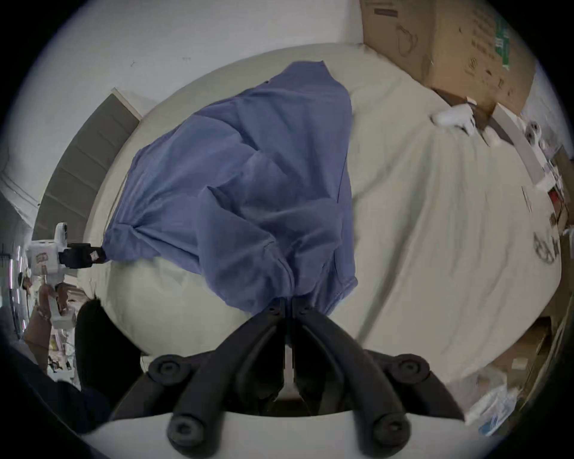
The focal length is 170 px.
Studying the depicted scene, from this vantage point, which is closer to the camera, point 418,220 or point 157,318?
point 418,220

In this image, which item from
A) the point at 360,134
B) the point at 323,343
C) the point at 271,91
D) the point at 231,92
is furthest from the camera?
the point at 231,92

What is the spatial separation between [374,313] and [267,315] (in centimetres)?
10.6

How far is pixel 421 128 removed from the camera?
0.613 feet

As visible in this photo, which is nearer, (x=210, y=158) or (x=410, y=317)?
(x=410, y=317)

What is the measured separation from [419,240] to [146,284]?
36.8 centimetres

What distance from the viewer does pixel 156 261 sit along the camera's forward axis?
0.682ft

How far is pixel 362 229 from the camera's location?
16.0 cm

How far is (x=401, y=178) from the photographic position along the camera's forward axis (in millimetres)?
167

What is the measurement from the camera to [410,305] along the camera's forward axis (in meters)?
0.123

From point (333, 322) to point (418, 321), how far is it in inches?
4.66

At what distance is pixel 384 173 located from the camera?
17.5cm

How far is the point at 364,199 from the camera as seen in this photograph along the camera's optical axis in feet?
0.559

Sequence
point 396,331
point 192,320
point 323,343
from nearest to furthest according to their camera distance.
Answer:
point 323,343 < point 396,331 < point 192,320

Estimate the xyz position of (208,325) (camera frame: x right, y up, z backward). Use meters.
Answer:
(-0.092, -0.113, -0.165)

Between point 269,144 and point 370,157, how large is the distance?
13.3 cm

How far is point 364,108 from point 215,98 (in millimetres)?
424

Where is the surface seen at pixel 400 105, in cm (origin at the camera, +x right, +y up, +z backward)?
(21.1, 23.2, -21.3)

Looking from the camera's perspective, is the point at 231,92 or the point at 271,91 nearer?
the point at 271,91

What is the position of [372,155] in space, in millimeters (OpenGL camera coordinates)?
(110, 96, -187)

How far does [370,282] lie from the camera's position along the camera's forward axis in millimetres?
142

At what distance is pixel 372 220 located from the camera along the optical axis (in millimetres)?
161

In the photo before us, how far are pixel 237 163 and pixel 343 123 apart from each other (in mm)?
161
